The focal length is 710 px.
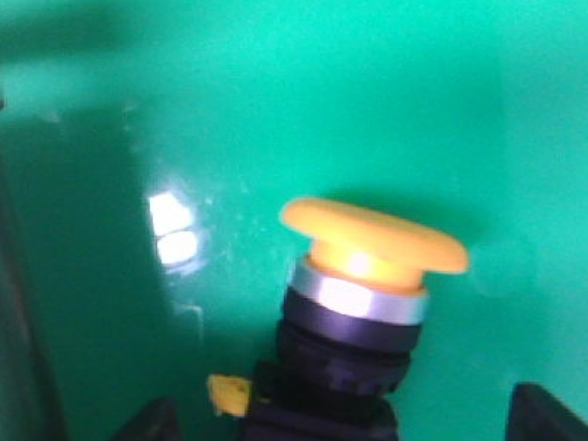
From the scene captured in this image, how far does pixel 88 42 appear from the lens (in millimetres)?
149

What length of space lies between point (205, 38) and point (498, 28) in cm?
6.2

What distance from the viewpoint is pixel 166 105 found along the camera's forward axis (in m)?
0.151

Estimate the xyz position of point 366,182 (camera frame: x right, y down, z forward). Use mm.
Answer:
(16, -8, 154)

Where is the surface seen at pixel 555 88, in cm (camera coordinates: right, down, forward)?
(5.7, -2.9, 15.6)

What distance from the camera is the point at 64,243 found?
151mm

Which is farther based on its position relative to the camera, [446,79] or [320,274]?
[446,79]

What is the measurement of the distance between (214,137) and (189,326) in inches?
1.58

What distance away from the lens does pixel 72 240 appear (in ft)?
0.495

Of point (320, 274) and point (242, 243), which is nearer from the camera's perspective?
point (320, 274)

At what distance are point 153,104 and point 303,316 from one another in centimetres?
5.4

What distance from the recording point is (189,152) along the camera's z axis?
152 mm

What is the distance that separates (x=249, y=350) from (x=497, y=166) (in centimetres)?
6.7

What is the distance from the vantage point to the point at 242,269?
153mm

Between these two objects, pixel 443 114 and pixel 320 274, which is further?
pixel 443 114

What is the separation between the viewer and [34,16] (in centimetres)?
14.8

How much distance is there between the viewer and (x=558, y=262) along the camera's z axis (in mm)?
158

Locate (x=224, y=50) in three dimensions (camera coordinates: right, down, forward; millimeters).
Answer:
(-14, -35, 151)

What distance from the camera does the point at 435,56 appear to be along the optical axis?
154 mm

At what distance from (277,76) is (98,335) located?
0.066 m

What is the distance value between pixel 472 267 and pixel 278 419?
0.183 feet
